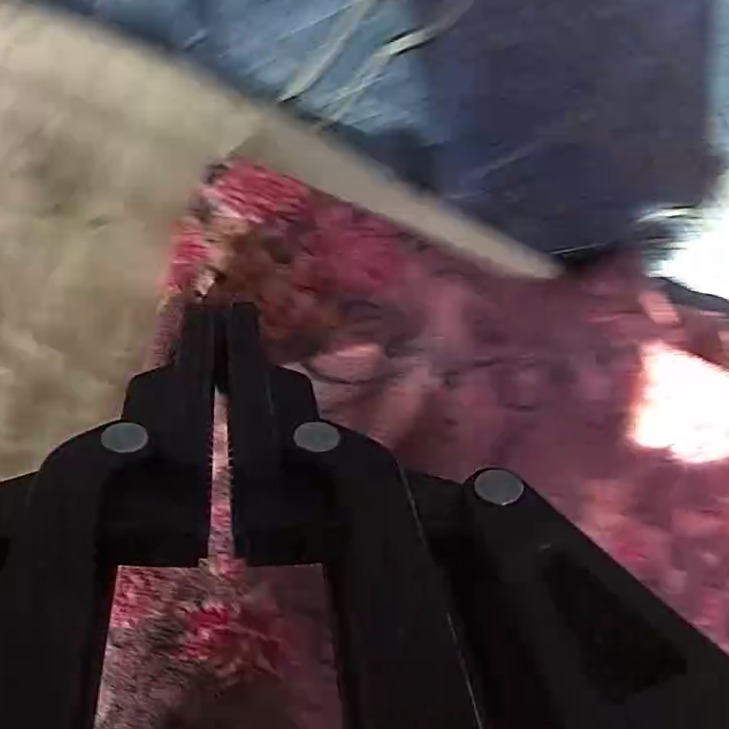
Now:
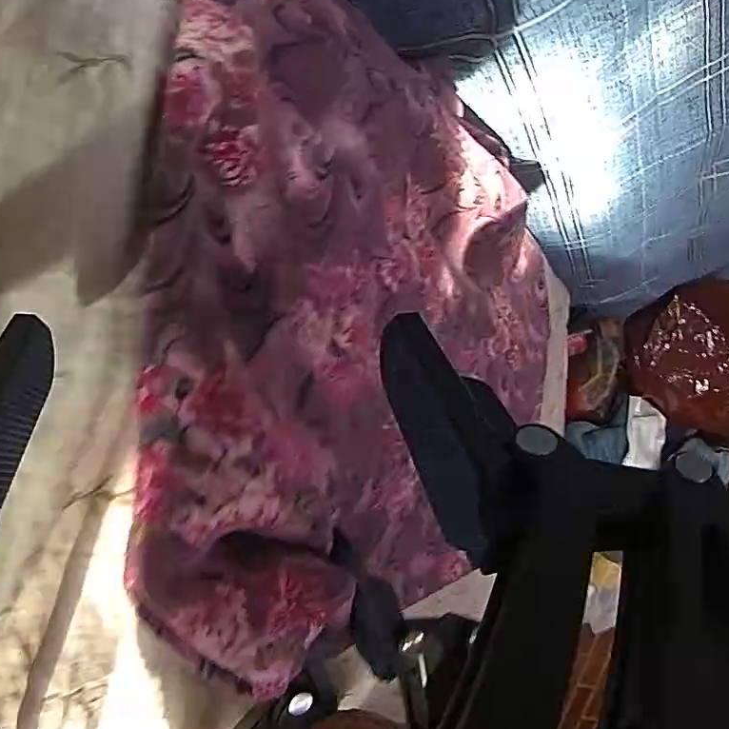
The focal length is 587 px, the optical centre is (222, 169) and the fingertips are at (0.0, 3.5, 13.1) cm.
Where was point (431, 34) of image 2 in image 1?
[609, 228]
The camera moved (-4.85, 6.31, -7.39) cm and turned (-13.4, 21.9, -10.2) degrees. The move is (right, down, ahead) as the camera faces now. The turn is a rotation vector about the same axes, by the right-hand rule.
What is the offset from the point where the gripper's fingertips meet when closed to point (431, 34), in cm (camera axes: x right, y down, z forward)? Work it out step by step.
Same point in image 1: (609, 228)
Lens distortion: too large to triangulate
Depth ≈ 29.2 cm
Right of the camera ≈ 11.1 cm
Down from the camera ≈ -7.2 cm
Offset = (right, down, depth) - fingertips = (11.1, -7.2, 29.2) - (0.0, 3.5, 13.1) = (11.1, -10.7, 16.1) cm
Between the fingers? no
